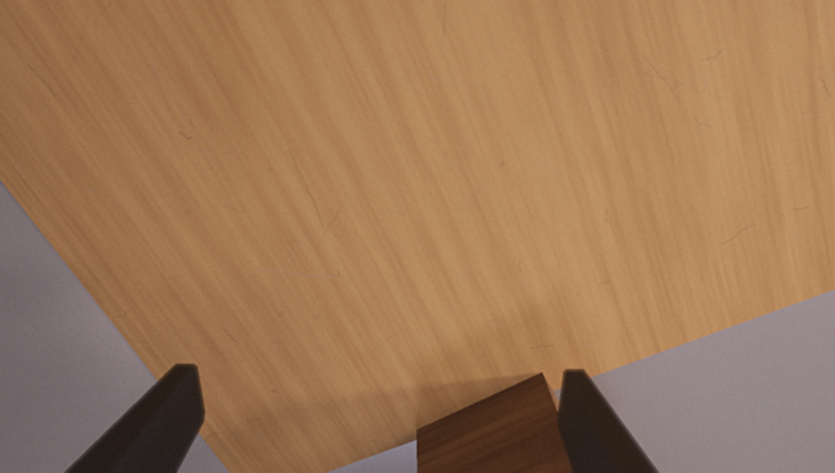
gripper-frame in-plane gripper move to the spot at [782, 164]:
Right 4.9 inches; up 1.3 inches.
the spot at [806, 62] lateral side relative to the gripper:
Right.
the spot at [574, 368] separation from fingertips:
4.3 inches.
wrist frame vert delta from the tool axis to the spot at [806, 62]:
Up 2.5 inches.
